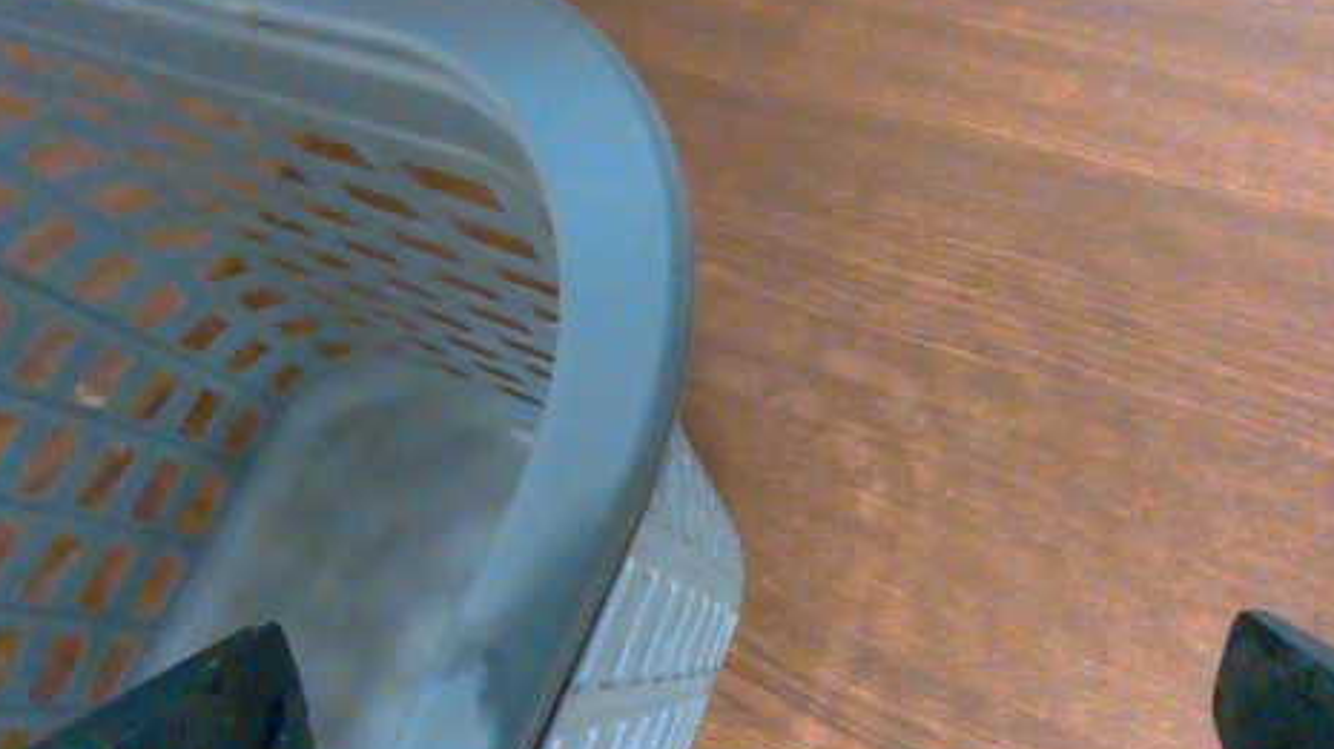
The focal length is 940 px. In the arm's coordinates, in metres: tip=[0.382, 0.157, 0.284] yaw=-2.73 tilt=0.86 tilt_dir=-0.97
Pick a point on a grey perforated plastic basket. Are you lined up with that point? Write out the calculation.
Grey perforated plastic basket: pixel (256, 170)
Where the gripper would land if lowered vertically: (922, 708)
Error right in the image ≈ -0.157 m
Error up in the image ≈ 0.128 m
Image right, in the arm's axes = (cos(yaw), sin(yaw)) = (cos(-2.73), sin(-2.73)) = (-0.916, -0.400)
Image up, in the arm's axes = (-sin(yaw), cos(yaw)) = (0.400, -0.916)
Move = error right × image right + error up × image up = -0.157 × (-0.916, -0.400) + 0.128 × (0.400, -0.916) = (0.195, -0.054) m
Target = tip + move = (0.382, 0.157) + (0.195, -0.054) = (0.577, 0.103) m
Length of the move = √(0.195² + (-0.054)²) = 0.202 m
Lined up (within 0.02 m)? 0.202 ≥ 0.02, so no
